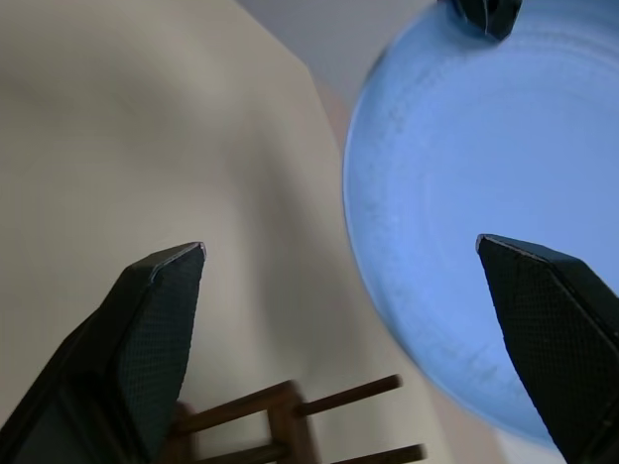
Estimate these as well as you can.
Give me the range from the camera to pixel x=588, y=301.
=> around 6.7 cm
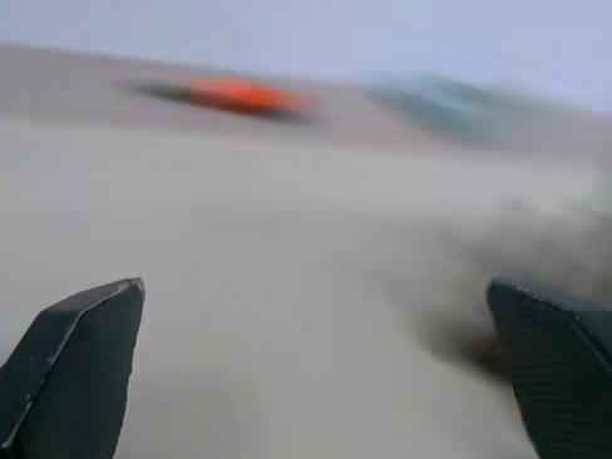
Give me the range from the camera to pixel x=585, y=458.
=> around 7.2 cm
